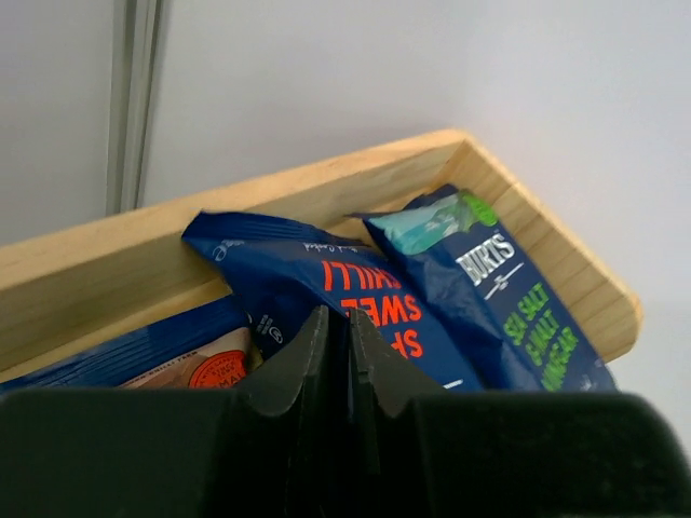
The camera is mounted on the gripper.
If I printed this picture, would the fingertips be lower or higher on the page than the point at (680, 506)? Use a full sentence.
The fingertips are higher in the picture.
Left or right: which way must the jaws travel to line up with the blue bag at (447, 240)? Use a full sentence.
With the gripper as reference, the blue bag at (447, 240) sits to the right.
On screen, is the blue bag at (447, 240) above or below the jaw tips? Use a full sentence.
In the image, the blue bag at (447, 240) is above the jaw tips.
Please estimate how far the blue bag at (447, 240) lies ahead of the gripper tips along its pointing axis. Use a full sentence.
In the pointing direction, the distance still to close between the jaws and the blue bag at (447, 240) is 3.2 inches.
